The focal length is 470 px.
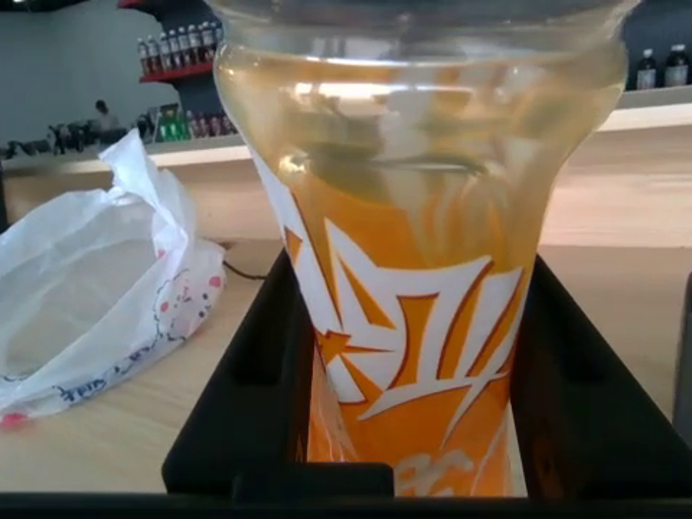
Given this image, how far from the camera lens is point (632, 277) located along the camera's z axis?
474mm

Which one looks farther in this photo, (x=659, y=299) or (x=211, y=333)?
(x=211, y=333)

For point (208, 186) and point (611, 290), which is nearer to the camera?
point (611, 290)

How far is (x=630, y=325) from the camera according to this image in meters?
0.407

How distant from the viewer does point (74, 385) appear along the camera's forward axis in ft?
1.469

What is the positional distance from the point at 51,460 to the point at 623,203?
621mm

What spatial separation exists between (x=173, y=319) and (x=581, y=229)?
0.479 meters

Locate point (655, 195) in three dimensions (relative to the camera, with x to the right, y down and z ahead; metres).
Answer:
(0.343, -0.071, 0.500)

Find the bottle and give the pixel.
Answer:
(407, 289)

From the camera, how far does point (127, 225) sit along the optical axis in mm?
566

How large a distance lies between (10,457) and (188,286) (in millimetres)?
214

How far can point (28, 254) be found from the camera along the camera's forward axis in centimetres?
55.5

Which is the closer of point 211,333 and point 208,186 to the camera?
point 211,333

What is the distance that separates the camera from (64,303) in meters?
0.591

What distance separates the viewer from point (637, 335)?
394mm

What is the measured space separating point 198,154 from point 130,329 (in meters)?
0.275

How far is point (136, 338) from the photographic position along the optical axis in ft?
1.594

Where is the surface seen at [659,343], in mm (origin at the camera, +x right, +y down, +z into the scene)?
(263, 71, 378)
